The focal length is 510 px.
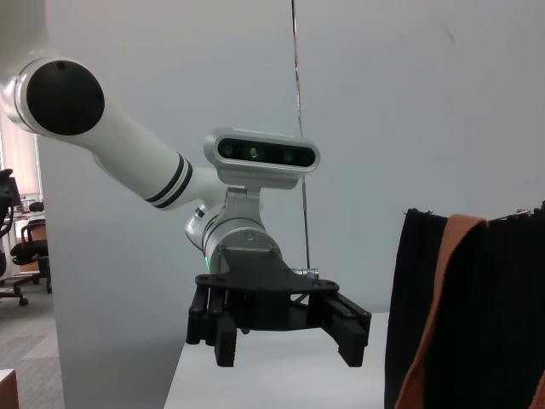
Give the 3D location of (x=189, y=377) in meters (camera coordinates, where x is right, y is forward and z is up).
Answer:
(-0.112, 0.651, -0.215)

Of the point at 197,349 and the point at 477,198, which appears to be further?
the point at 477,198

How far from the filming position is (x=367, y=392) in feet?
1.913

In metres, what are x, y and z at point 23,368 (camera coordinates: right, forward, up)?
(-1.168, 2.381, -0.746)

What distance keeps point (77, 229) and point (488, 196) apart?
2.277 ft

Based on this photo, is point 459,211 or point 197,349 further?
point 459,211

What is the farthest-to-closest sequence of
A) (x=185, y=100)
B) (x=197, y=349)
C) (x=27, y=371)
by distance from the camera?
1. (x=27, y=371)
2. (x=185, y=100)
3. (x=197, y=349)

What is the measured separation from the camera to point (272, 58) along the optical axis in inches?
33.79

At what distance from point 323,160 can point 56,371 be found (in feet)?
6.478

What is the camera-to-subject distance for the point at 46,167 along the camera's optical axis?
0.859 metres

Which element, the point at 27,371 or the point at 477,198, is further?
the point at 27,371

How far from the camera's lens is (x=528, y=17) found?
2.841 ft

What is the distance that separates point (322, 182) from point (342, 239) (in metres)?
0.103

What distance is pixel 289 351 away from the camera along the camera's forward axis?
28.22 inches

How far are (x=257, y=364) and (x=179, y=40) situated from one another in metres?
0.527

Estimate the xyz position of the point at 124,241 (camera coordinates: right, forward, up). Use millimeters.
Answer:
(-259, 871, -61)

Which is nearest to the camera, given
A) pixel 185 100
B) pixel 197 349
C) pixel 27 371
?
pixel 197 349

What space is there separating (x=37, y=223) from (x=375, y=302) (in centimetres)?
377.6

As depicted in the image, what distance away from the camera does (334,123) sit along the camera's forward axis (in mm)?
868

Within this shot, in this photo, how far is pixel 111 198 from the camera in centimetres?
86.6

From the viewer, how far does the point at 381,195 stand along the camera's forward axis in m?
0.878

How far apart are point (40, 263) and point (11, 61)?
3.976m

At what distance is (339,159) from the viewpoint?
0.872m
